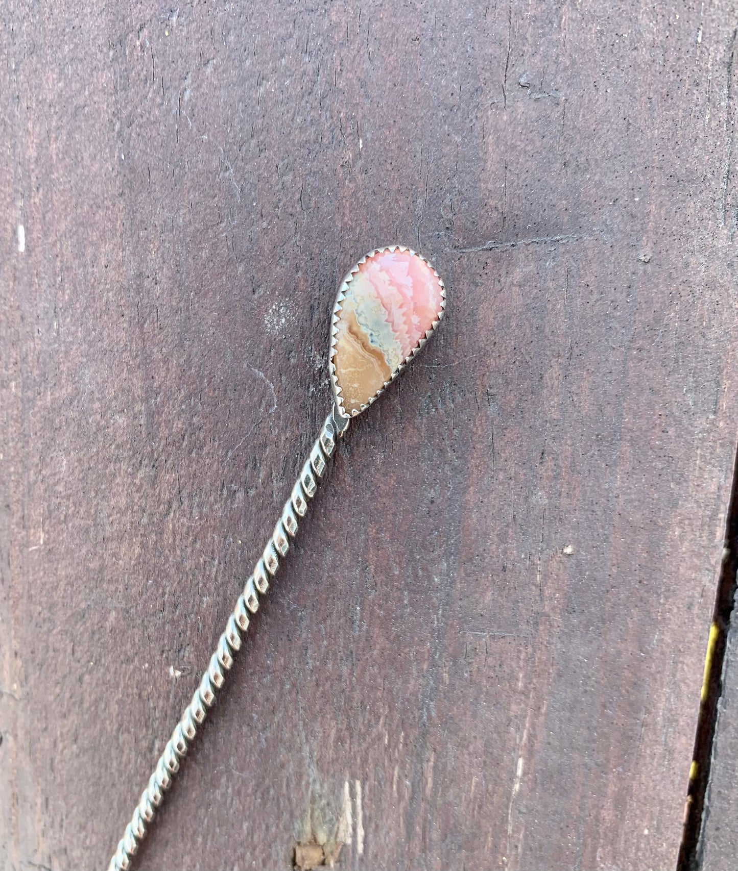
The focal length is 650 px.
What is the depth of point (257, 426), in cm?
9.3
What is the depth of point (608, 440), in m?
0.092
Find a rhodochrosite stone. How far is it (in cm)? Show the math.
Pixel: (382, 321)
Endpoints: (343, 407), (413, 253)
Size in the image = √((413 − 343)² + (407 − 253)²) = 169 px
Physical size ≈ 2.2 cm
Depth = focal length × physical size / size in the image = 650 × 2.2 / 169 = 8.5 cm
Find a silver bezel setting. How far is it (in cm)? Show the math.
Pixel: (335, 328)
Endpoints: (340, 414), (408, 248)
Size in the image = √((408 − 340)² + (414 − 248)²) = 179 px
Physical size ≈ 2.4 cm
Depth = focal length × physical size / size in the image = 650 × 2.4 / 179 = 8.7 cm
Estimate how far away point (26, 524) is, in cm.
9.6
